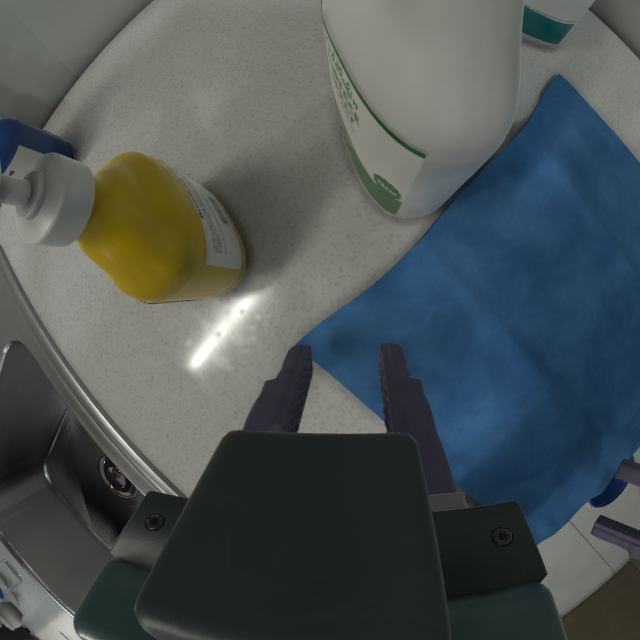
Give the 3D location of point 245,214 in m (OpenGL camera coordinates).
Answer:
(-0.048, 0.067, -0.199)

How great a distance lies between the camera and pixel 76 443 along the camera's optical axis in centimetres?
43.9

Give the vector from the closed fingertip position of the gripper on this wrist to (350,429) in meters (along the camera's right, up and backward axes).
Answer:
(0.007, -0.051, -0.038)

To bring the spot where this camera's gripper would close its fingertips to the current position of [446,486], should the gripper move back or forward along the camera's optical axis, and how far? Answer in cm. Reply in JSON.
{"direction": "back", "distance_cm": 9.6}

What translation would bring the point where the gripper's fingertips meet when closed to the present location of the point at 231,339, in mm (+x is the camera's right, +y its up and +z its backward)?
(-70, 7, -41)

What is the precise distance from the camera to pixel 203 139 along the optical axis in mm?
198

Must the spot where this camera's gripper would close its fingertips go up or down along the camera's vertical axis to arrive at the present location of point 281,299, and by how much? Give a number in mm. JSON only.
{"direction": "up", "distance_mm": 33}

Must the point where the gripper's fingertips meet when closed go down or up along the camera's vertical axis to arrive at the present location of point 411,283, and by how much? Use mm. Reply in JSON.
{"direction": "up", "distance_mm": 41}

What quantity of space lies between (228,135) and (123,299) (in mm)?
140

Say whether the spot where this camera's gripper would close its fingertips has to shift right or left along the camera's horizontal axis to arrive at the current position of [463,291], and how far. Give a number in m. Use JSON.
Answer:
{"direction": "right", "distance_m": 0.073}

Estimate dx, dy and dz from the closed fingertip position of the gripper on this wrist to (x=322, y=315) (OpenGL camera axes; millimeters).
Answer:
(-12, 23, -33)

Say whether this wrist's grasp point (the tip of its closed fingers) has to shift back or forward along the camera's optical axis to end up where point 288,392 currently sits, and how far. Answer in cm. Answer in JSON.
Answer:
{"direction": "back", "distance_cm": 4.4}

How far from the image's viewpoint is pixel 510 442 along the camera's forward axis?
7.46 inches

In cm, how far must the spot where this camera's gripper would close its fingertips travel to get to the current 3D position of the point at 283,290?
6.2

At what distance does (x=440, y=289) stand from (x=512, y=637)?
18.0 centimetres

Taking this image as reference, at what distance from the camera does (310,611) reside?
2.2 cm

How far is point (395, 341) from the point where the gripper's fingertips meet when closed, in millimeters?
42

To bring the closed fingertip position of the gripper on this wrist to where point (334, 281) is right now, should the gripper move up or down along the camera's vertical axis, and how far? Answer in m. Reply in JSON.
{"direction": "up", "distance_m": 0.043}

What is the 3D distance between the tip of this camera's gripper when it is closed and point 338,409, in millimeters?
53

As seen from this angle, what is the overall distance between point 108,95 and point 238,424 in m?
0.303
